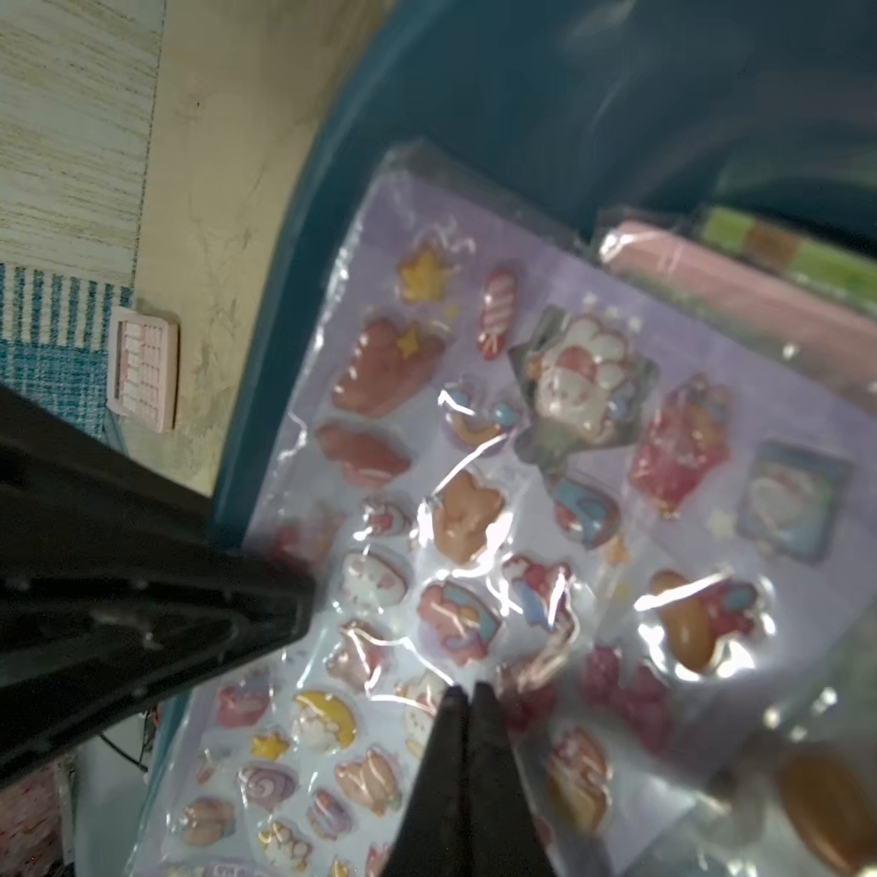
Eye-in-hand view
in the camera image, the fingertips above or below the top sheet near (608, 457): below
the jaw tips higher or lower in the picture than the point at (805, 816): higher
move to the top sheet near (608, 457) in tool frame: right: 22mm, then up: 49mm, then forward: 8mm
